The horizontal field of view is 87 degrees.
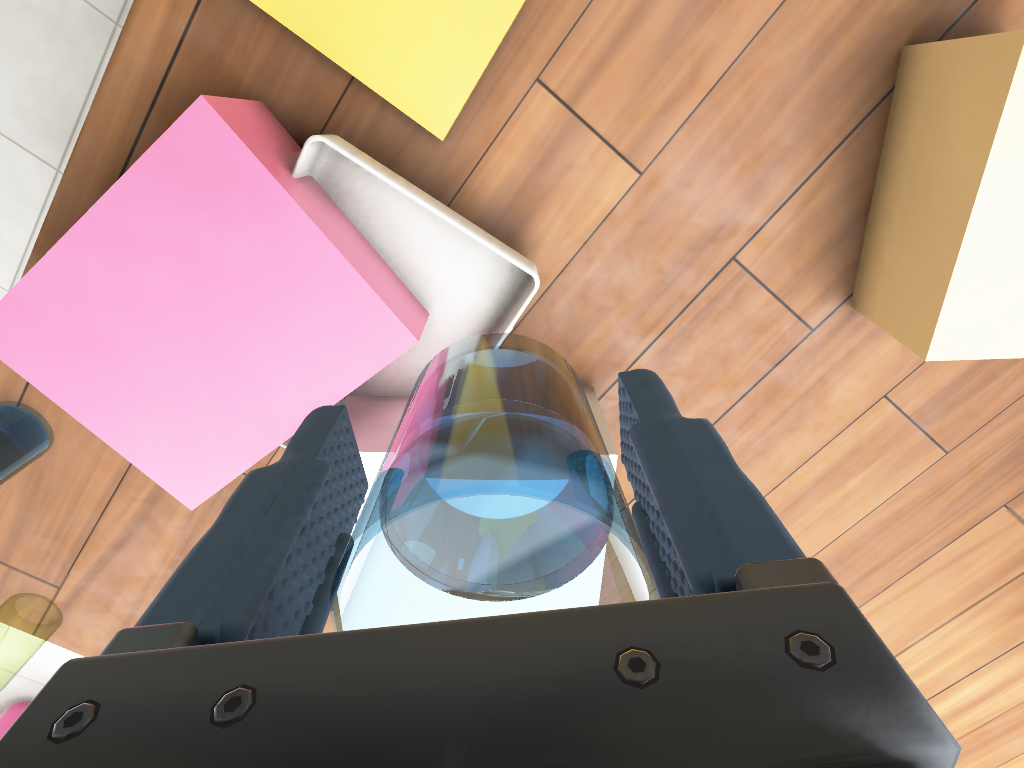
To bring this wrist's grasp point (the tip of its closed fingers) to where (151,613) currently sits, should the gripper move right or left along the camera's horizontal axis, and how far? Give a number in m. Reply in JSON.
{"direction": "left", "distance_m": 0.050}

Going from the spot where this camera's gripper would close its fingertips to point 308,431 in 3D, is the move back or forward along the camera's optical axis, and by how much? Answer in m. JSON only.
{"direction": "back", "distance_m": 0.019}

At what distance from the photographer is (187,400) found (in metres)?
0.456

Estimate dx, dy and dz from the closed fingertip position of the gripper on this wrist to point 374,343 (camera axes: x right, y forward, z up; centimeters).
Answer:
(-10.4, 28.4, 4.6)

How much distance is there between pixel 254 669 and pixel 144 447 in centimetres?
50.7

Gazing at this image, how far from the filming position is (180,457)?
18.88 inches

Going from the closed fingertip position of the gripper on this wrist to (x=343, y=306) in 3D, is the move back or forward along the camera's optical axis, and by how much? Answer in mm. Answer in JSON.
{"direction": "forward", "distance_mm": 270}

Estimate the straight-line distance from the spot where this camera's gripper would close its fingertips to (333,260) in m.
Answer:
0.304

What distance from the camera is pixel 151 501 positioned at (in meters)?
0.621

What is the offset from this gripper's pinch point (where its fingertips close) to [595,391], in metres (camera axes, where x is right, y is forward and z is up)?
(0.095, 0.417, 0.005)

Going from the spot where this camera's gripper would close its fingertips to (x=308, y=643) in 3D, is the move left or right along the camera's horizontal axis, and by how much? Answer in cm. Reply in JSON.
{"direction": "left", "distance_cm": 1.7}

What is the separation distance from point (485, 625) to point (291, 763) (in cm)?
2.3

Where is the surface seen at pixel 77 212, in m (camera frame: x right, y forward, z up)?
(-0.390, 0.484, 0.154)

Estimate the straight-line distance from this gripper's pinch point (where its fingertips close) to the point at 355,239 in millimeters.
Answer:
348

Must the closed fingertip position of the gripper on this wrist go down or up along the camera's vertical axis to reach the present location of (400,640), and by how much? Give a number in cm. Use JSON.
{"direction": "down", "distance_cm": 1.7}

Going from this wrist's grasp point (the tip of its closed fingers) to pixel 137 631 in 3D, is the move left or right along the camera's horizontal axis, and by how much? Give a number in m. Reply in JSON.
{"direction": "left", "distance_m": 0.049}

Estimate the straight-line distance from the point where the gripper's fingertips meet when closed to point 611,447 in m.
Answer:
0.324

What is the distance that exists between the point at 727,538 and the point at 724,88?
47.9 cm

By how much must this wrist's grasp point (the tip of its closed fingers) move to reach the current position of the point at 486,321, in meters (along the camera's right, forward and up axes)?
(-0.017, 0.354, 0.072)

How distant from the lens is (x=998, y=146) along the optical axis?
0.352 metres
